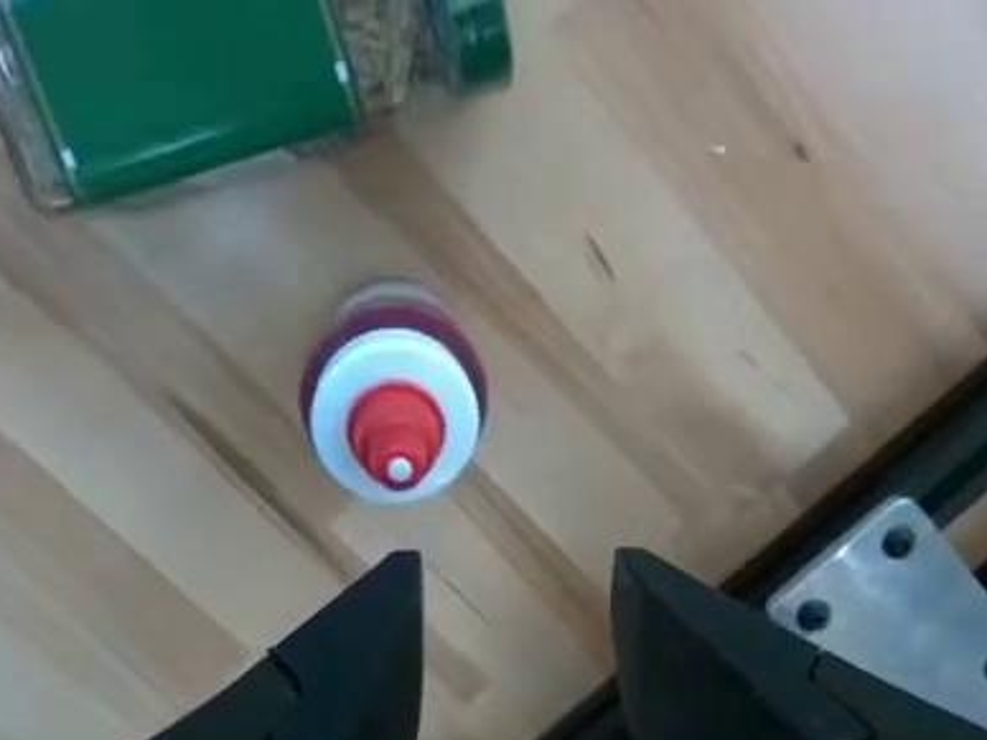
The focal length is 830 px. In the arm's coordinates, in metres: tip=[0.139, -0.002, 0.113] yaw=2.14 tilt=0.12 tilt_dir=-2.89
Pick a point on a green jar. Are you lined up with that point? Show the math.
Green jar: at (232, 77)
Spot straight below the gripper: (475, 411)
Offset right in the image: about -0.052 m
Offset up in the image: about 0.078 m
Image right, in the arm's axes = (cos(yaw), sin(yaw)) = (cos(2.14), sin(2.14)) = (-0.539, 0.842)
Image up, in the arm's axes = (-sin(yaw), cos(yaw)) = (-0.842, -0.539)
Move = offset right * image right + offset up * image up = -0.052 * (-0.539, 0.842) + 0.078 * (-0.842, -0.539) = (-0.038, -0.086) m
Goal = tip + move = (0.139, -0.002) + (-0.038, -0.086) = (0.101, -0.088) m
Distance to move = sqrt((-0.038)^2 + (-0.086)^2) = 0.094 m
Lined up (within 0.02 m)? 0.094 >= 0.02, so no
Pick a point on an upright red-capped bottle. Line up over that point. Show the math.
Upright red-capped bottle: at (393, 423)
Spot straight below the gripper: (475, 411)
Offset right in the image: about -0.020 m
Offset up in the image: about 0.011 m
Image right, in the arm's axes = (cos(yaw), sin(yaw)) = (cos(2.14), sin(2.14)) = (-0.539, 0.842)
Image up, in the arm's axes = (-sin(yaw), cos(yaw)) = (-0.842, -0.539)
Move = offset right * image right + offset up * image up = -0.020 * (-0.539, 0.842) + 0.011 * (-0.842, -0.539) = (0.002, -0.023) m
Goal = tip + move = (0.139, -0.002) + (0.002, -0.023) = (0.141, -0.025) m
Distance to move = sqrt(0.002^2 + (-0.023)^2) = 0.023 m
Lined up already (within 0.02 m)? 0.023 >= 0.02, so no
